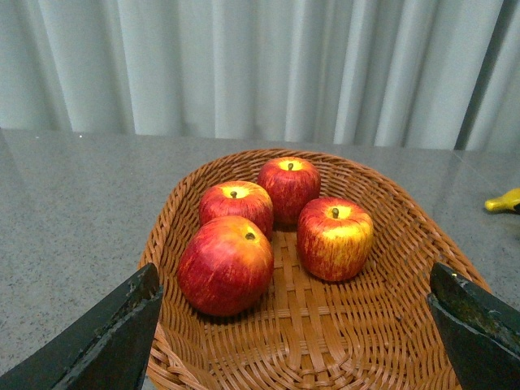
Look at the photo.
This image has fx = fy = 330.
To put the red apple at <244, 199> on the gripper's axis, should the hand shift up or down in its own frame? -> down
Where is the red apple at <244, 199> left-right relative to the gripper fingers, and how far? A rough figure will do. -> left by 22 mm
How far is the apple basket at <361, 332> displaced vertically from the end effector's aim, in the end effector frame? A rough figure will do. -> down by 145 mm
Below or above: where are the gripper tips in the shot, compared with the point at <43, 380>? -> above
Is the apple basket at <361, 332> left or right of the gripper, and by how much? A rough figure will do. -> right by 70 mm
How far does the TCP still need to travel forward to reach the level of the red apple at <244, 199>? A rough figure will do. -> roughly 178 mm
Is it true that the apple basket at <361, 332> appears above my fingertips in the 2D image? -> no
